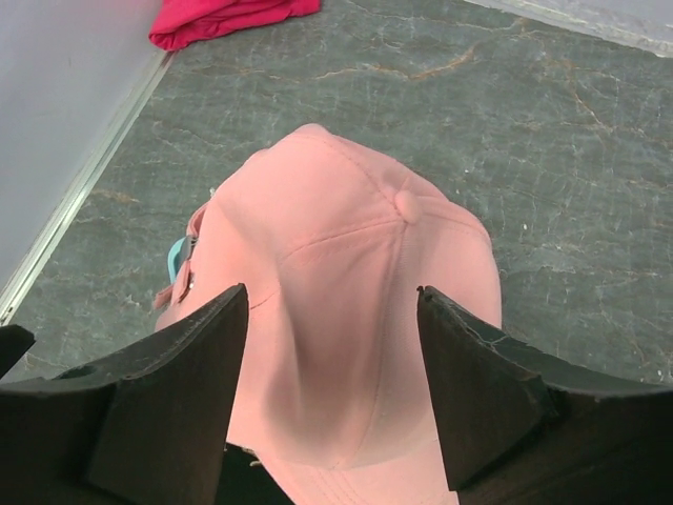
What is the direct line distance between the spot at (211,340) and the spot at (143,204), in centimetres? 42.2 cm
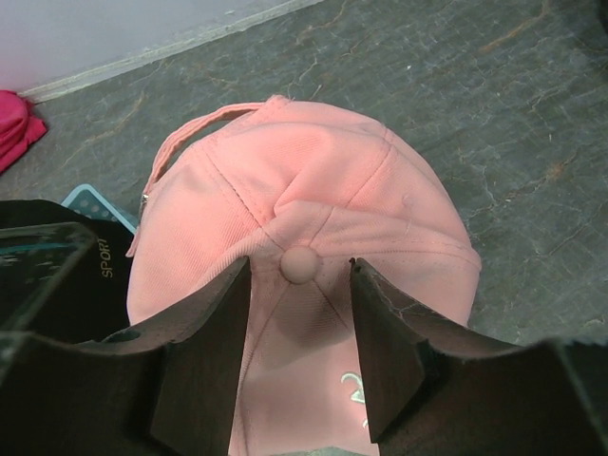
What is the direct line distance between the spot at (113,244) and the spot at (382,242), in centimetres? 31.0 cm
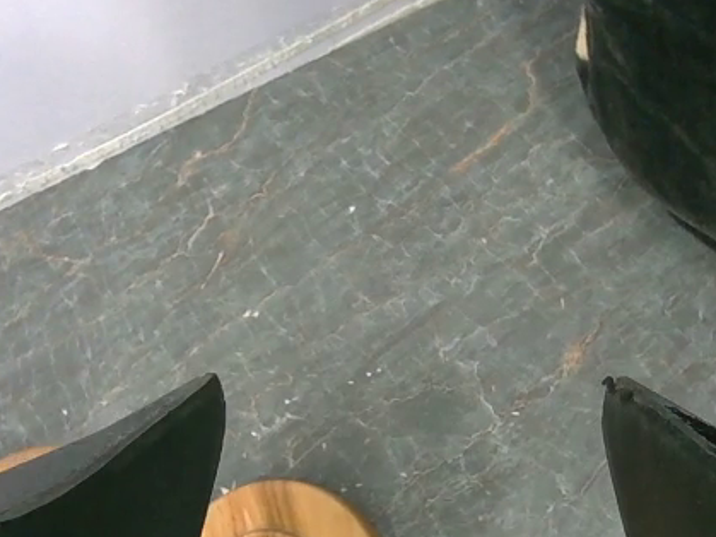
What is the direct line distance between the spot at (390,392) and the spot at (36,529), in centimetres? 36.8 cm
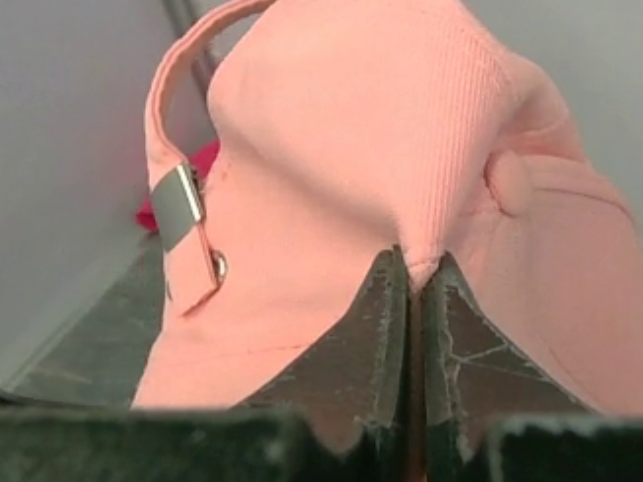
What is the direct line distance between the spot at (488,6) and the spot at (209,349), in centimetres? 58.4 cm
